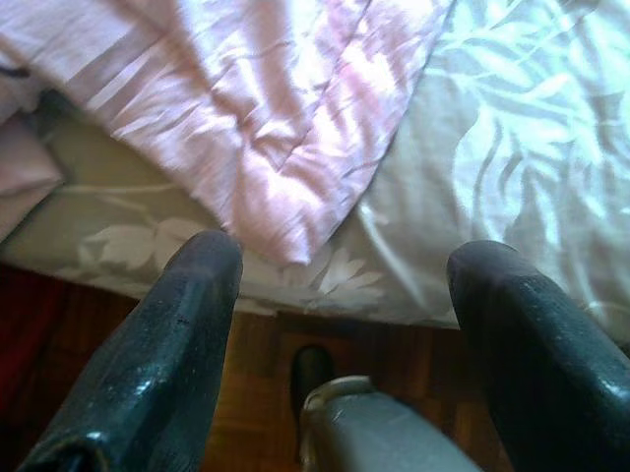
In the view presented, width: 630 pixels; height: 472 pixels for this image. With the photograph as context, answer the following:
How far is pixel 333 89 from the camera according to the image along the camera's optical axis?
9.17 inches

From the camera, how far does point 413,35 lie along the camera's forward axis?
0.790 ft

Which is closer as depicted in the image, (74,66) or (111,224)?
(74,66)

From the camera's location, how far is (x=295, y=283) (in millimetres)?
271

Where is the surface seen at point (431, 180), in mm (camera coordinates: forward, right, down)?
(245, 72, -33)

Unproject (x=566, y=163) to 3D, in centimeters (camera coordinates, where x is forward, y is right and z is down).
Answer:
(24.8, 16.0, -4.5)

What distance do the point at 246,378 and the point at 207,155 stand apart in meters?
0.512

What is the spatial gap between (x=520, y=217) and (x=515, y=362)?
0.203 meters

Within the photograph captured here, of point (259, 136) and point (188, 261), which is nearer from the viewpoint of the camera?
point (188, 261)

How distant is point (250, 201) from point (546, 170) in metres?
0.185

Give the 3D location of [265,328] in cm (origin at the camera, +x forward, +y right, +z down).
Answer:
(66.3, -8.2, 15.8)

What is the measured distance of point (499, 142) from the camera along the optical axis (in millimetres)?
246

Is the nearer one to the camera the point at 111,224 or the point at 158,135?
the point at 158,135

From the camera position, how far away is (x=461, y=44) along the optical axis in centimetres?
25.2

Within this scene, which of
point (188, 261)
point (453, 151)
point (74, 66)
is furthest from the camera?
point (453, 151)

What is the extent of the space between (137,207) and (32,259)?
0.316ft

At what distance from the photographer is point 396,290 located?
0.268m

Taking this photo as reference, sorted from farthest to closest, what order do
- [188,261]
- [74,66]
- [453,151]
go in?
[453,151] > [74,66] > [188,261]

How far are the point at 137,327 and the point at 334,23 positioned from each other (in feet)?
0.745

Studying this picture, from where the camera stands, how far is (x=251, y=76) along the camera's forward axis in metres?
0.222

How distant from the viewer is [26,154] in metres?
0.224

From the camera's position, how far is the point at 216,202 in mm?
230
